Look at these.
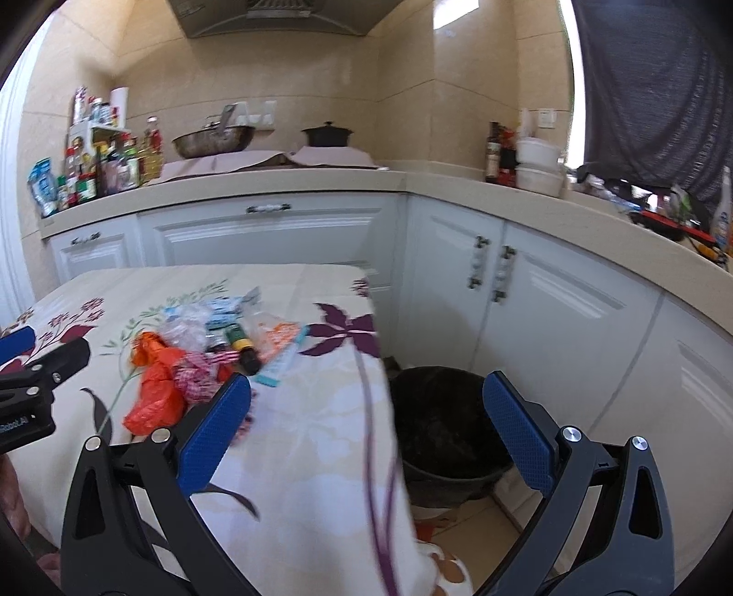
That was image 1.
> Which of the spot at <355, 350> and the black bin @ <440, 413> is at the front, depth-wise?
the spot at <355, 350>
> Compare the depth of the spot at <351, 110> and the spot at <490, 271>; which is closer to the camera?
the spot at <490, 271>
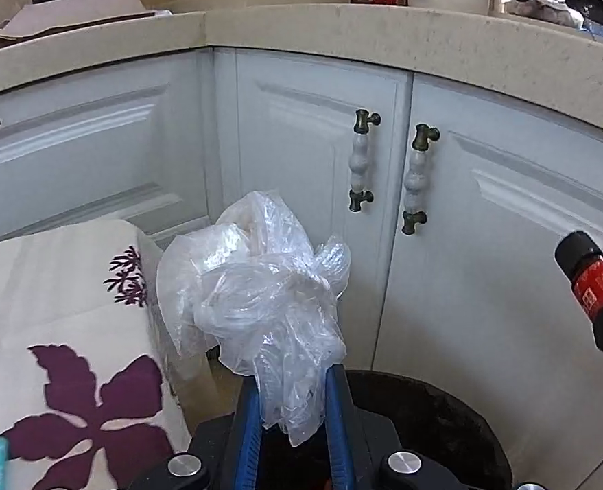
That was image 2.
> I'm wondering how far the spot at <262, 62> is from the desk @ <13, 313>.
~465 mm
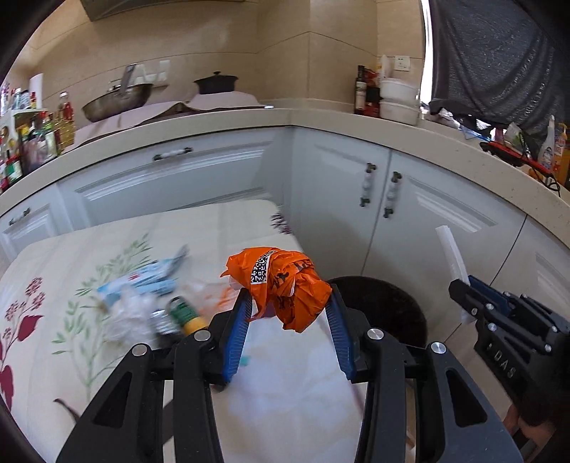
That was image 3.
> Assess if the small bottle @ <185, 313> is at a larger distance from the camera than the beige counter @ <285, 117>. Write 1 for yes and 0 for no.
0
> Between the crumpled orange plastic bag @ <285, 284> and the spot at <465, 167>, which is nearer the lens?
the crumpled orange plastic bag @ <285, 284>
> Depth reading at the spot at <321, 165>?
~656 mm
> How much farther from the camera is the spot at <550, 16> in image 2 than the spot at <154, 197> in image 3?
88 mm
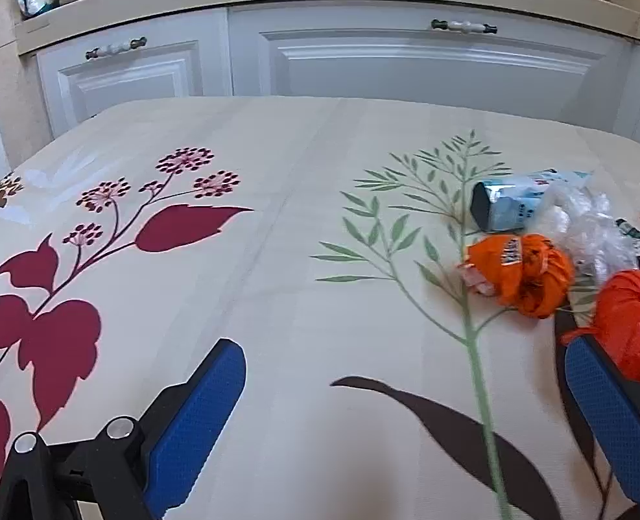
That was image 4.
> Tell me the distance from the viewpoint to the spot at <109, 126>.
~448 mm
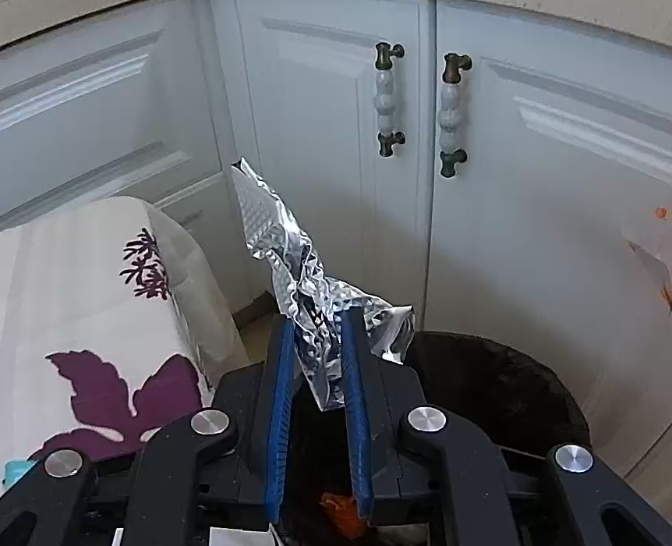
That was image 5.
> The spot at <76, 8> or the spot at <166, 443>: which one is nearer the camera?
the spot at <166, 443>
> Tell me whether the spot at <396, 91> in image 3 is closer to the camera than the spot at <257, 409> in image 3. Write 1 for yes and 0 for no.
0
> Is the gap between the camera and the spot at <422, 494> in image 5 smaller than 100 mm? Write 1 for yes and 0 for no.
1
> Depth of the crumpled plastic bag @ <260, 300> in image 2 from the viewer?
~112 mm
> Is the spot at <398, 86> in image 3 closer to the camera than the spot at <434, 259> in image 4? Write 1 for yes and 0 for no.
0
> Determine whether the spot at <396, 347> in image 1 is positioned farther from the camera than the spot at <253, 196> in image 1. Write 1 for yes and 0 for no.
1
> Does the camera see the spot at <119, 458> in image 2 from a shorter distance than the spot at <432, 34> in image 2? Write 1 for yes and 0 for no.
1
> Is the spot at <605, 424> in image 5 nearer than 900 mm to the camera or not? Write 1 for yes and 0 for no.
1
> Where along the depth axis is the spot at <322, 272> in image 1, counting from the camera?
~494 mm
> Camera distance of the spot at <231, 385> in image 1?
~98 mm
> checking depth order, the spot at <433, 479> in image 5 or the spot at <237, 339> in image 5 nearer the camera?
the spot at <433, 479> in image 5
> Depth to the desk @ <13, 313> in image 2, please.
~237 mm
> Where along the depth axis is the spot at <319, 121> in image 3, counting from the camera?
~569 mm
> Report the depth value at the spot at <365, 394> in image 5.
~91 mm
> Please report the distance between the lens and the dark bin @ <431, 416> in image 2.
~405 mm
